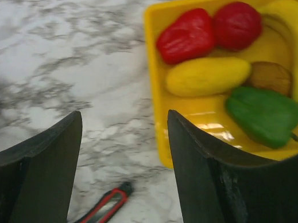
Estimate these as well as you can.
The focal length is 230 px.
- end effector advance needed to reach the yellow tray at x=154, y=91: 119 mm
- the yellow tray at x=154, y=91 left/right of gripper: right
